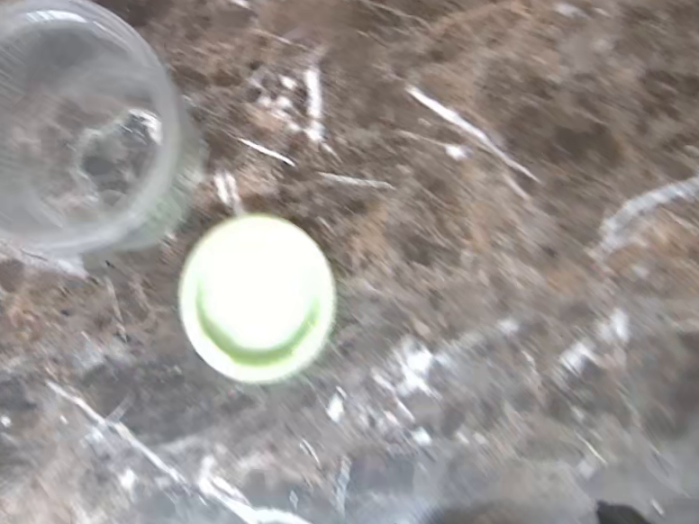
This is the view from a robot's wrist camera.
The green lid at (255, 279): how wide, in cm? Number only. 7.9
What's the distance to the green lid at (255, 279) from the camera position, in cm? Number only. 31.5
